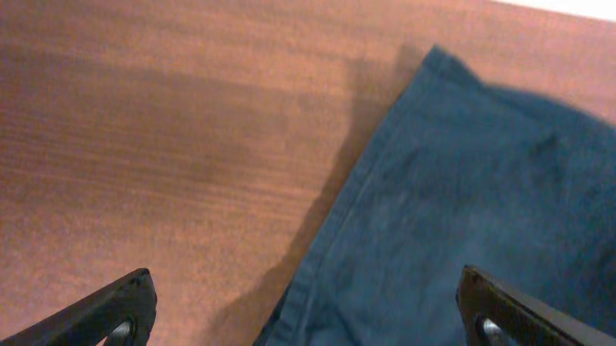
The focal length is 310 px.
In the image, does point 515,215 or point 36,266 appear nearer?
point 36,266

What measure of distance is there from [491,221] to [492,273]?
38 mm

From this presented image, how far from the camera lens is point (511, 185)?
0.815ft

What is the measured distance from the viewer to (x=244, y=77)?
255 mm

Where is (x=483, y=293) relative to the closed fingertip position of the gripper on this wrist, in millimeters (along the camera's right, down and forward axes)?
(48, -2, -13)

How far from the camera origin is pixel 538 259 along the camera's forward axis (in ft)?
0.752

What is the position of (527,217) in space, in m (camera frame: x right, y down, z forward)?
(0.170, 0.034, 0.240)

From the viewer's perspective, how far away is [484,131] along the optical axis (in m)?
0.263

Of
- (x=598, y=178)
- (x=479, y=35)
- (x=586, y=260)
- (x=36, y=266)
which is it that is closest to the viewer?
(x=36, y=266)

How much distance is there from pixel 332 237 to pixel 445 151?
4.63 inches

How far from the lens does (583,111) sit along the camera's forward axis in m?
0.282

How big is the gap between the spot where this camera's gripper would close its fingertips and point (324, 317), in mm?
121

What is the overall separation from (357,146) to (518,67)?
18.3 cm

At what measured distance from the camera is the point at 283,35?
27.4 cm

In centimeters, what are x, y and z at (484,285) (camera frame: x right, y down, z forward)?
(4.7, 3.0, 8.2)

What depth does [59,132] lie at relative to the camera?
0.222 meters

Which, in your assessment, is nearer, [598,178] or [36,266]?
[36,266]

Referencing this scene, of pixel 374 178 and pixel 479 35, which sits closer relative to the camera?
pixel 374 178

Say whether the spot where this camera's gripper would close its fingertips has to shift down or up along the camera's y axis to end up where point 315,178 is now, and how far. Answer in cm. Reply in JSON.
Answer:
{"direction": "up", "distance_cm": 3.1}

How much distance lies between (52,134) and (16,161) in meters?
0.028

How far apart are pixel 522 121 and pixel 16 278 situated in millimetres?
388

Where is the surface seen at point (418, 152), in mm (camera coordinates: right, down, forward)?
(87, -17, 249)

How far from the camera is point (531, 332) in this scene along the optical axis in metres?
0.065

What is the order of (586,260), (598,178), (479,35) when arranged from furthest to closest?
(479,35)
(598,178)
(586,260)

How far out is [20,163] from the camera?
0.694 feet

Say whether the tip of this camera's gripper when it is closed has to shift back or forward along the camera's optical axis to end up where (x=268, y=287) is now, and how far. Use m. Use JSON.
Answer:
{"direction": "forward", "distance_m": 0.107}

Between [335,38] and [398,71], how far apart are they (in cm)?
6.4
